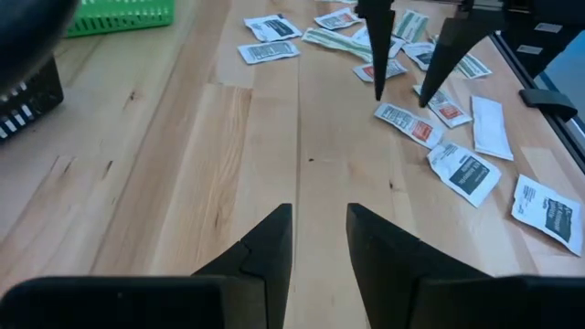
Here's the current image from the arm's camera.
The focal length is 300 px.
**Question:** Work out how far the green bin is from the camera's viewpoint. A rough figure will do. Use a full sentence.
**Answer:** The green bin has a depth from the camera of 0.29 meters.

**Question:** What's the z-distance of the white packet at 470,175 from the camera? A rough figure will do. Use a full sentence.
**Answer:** In this image, the depth of the white packet at 470,175 is roughly 0.25 meters.

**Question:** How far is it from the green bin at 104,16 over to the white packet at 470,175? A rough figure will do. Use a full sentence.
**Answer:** The distance of the green bin at 104,16 from the white packet at 470,175 is about 0.38 meters.

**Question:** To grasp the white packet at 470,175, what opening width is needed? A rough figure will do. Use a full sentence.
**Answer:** A grasp on the white packet at 470,175 requires a jaw opening of about 0.06 meters.

